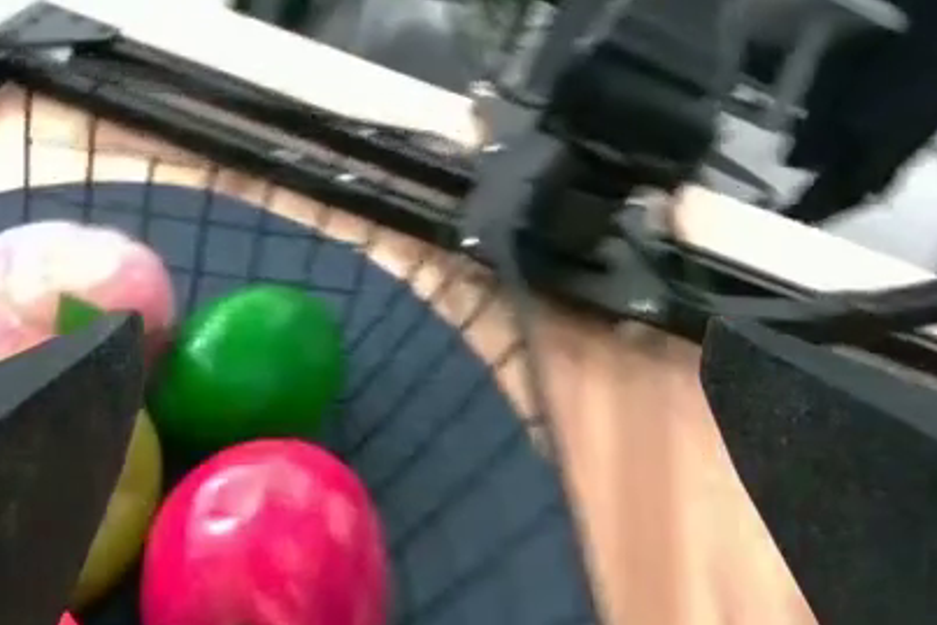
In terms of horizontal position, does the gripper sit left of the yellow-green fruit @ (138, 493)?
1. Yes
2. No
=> 2
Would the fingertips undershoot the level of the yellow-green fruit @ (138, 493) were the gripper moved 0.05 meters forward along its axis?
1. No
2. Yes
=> 2
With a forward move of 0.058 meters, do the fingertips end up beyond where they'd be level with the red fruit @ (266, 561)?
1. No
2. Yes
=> 1
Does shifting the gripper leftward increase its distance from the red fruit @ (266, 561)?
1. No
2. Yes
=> 1
